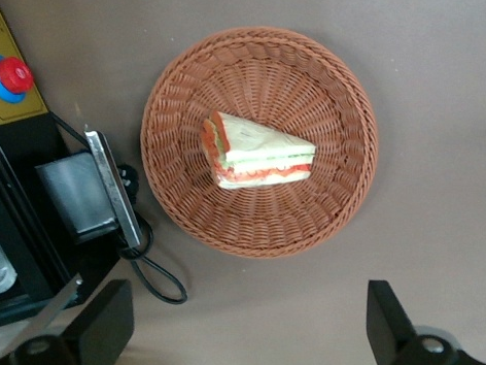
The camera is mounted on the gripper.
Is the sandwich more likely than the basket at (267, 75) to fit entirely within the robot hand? Yes.
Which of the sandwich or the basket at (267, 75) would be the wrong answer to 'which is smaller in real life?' The basket.
